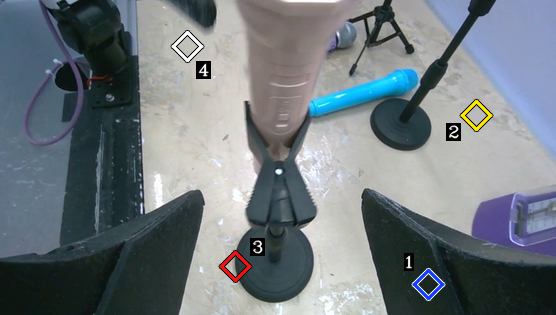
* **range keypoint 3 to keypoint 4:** 46.2 centimeters
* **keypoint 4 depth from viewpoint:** 60.2 centimeters
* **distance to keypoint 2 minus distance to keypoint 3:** 15.4 centimeters
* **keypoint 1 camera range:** 8.3 centimeters
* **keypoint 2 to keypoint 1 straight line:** 58.9 centimeters
